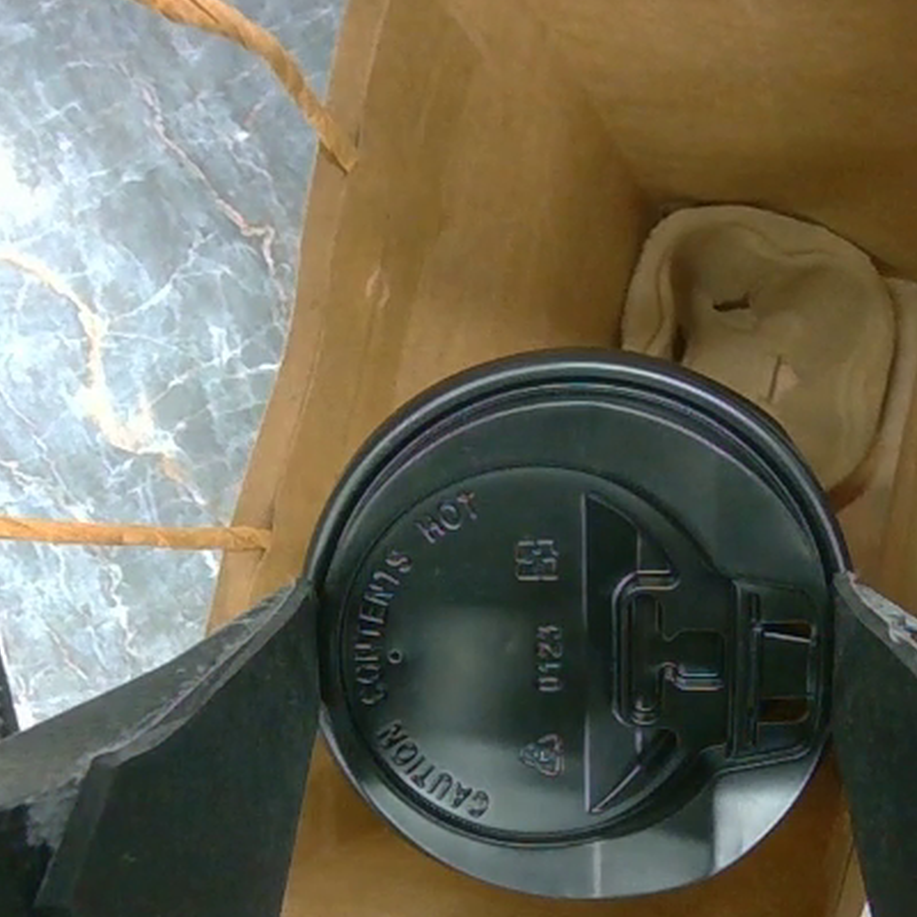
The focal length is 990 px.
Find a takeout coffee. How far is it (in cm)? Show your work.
Pixel: (569, 629)
Edges: (576, 354), (576, 897)
Span in pixels = 897 - 354 = 543 px
Actual span ≈ 8.1 cm
Distance = focal length · actual span / span in pixels = 990 · 8.1 / 543 = 14.8 cm
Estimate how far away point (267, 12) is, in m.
0.35
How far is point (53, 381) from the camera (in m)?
0.33
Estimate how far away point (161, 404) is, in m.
0.34
